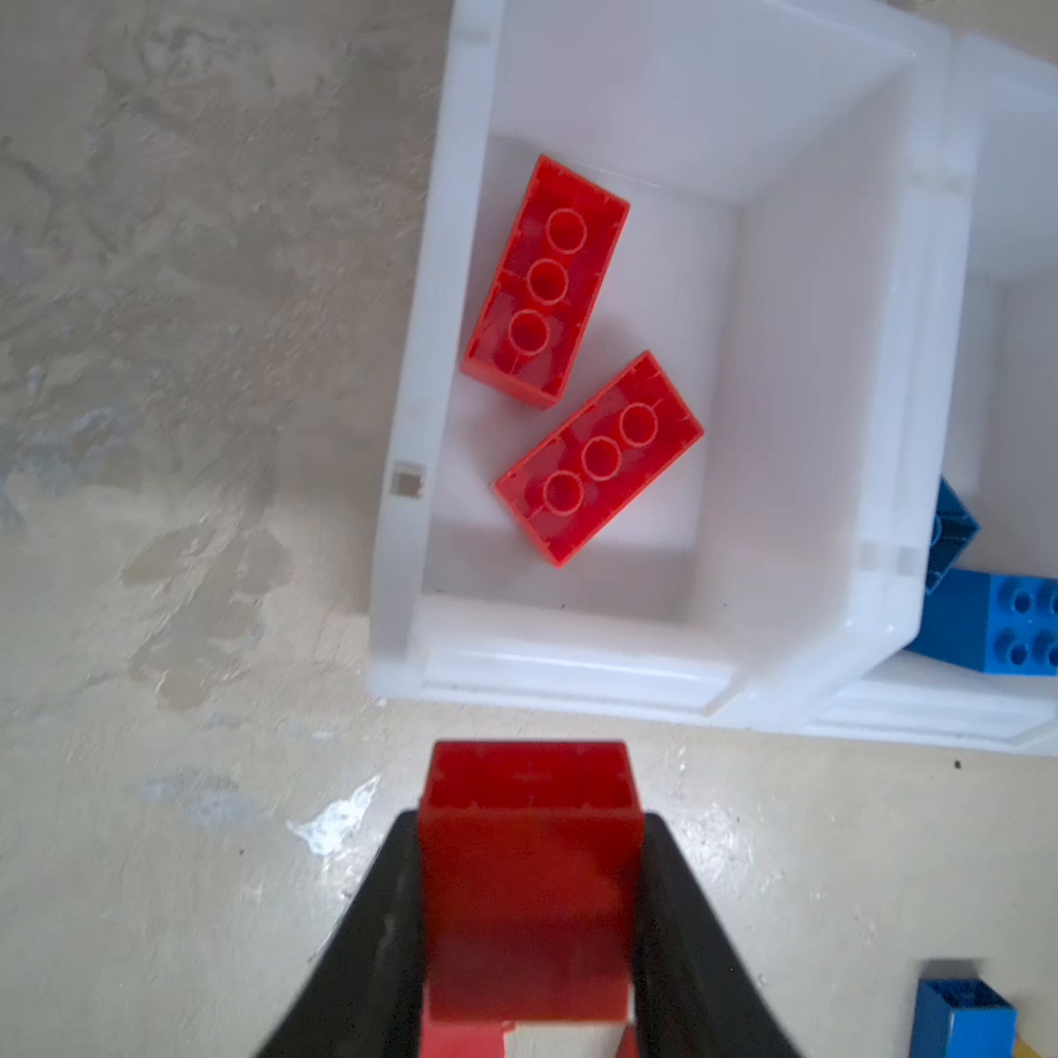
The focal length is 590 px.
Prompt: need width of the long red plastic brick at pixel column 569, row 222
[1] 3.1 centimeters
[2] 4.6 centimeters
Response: 1

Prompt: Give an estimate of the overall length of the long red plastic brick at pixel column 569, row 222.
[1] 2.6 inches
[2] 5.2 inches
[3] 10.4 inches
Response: 1

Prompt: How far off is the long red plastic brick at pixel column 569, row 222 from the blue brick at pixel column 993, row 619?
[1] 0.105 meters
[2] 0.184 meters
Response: 2

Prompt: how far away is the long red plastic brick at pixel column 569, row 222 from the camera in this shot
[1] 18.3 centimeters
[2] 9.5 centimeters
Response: 1

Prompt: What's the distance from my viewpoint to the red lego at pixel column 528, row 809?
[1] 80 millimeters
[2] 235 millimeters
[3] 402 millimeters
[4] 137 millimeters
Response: 1

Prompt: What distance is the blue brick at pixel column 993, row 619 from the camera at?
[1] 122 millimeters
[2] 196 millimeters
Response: 2

